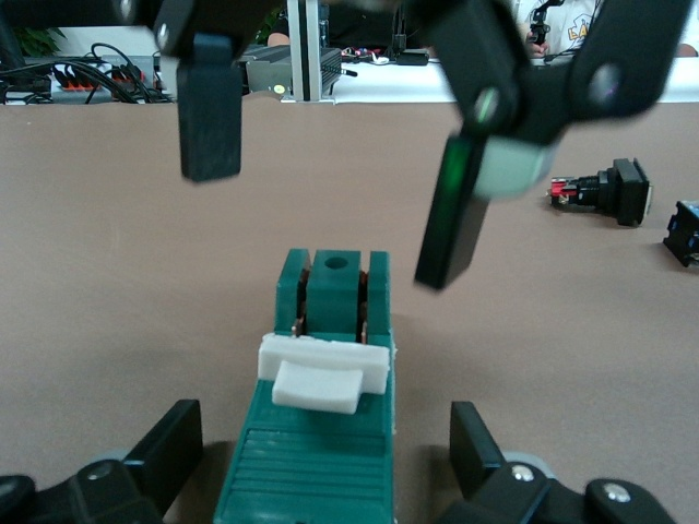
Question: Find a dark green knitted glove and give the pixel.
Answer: not visible

Question: Please verify whether the lens is less than 200 mm from the white lever handle seen at (x=323, y=370). Yes or no?
Answer: yes

Question: Point (x=206, y=433) closer than 340 mm to the lens? Yes or no?
Answer: yes

